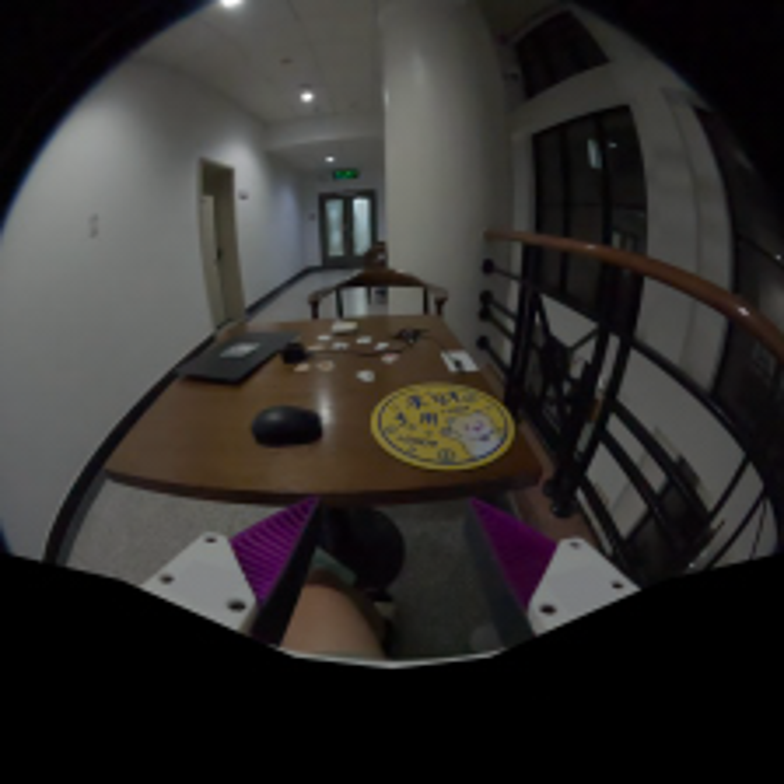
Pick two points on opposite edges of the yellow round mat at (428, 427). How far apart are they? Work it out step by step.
Actual size: about 21.4 cm
Edge pixels: (372, 427), (512, 427)
Apparent size = 512 - 372 = 140 px
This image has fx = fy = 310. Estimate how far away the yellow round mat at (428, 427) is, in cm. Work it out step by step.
Depth = focal length * actual size / apparent size = 310 * 21.4 / 140 = 47.4 cm
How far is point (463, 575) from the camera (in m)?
0.90
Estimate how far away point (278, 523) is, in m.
0.12
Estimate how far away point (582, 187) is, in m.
3.41
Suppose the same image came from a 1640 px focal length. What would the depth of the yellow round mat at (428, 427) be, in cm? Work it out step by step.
Depth = focal length * actual size / apparent size = 1640 * 21.4 / 140 = 250.7 cm
